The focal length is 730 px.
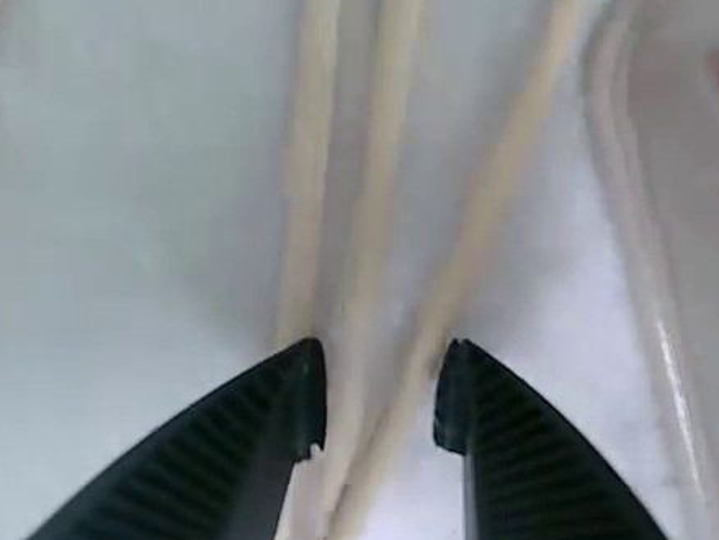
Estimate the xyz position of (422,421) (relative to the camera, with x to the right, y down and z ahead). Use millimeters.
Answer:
(12, 29, 142)

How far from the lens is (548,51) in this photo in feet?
0.404

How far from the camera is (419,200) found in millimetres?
129

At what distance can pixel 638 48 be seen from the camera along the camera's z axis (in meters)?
0.123

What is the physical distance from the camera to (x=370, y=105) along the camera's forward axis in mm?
123

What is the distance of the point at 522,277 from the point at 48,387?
0.088 m

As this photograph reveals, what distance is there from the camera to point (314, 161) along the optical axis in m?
0.125

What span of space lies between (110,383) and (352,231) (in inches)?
2.05

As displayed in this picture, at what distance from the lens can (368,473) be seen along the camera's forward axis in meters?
0.144

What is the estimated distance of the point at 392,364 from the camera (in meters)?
0.138

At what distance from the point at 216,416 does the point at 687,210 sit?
3.38 inches

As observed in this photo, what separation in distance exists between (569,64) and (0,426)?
119 mm

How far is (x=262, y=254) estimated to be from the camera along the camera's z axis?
0.426ft

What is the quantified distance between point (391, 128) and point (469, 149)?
0.014 metres

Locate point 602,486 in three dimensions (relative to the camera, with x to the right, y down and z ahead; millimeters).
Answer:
(30, 27, 94)

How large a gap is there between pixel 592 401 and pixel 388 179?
0.060 meters

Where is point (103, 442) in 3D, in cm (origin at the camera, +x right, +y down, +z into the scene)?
(-4.7, 3.2, 13.8)

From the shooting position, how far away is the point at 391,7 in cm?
11.8
